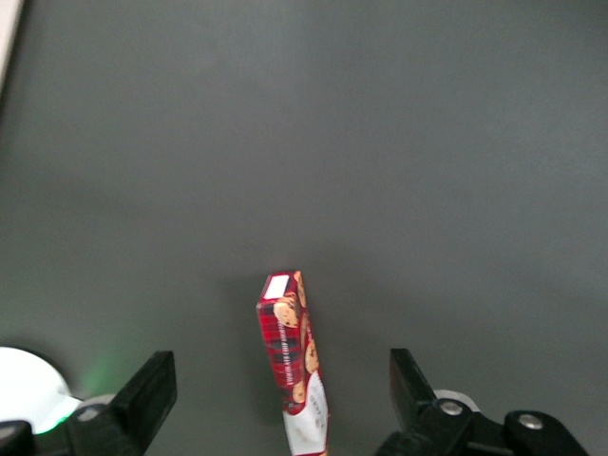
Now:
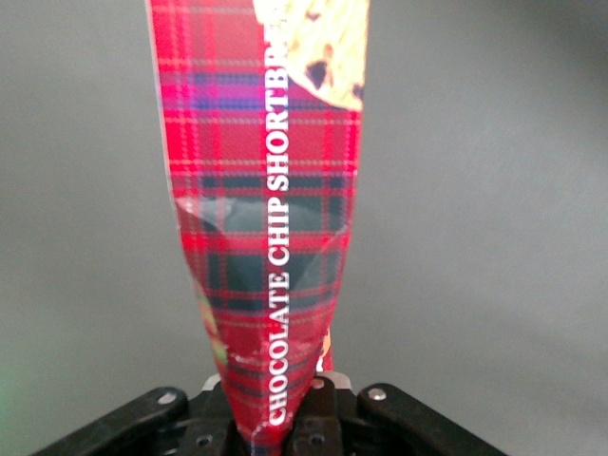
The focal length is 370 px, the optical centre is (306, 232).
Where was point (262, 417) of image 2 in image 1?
moved
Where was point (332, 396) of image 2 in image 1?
on the gripper
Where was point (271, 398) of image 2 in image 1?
moved
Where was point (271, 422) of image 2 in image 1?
moved
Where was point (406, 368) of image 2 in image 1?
[496, 353]
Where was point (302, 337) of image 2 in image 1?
moved
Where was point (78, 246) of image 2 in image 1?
[203, 246]
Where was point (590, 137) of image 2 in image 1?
out of view
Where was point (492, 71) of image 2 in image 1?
[591, 64]
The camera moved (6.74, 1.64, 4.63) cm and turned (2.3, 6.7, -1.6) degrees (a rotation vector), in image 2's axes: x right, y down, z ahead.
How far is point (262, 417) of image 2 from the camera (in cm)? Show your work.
In image 1: it moved, so can't triangulate
Depth ≈ 8.5 cm
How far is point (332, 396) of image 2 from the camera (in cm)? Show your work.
In image 1: it moves with the camera, so can't triangulate
Depth ≈ 11.0 cm
